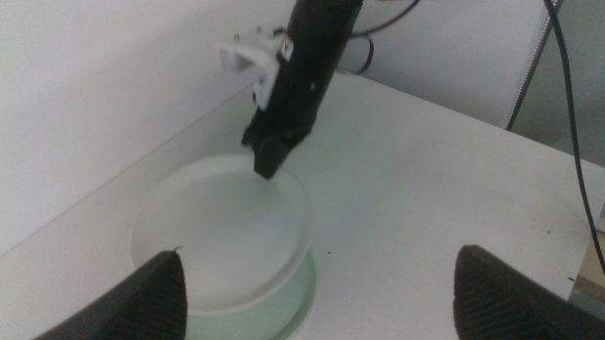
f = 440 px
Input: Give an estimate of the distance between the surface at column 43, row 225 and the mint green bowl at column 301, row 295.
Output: Close to 14.8in.
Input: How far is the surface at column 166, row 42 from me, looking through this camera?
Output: Maybe 26.2in.
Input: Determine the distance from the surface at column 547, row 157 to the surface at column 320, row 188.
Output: About 13.8in apart.
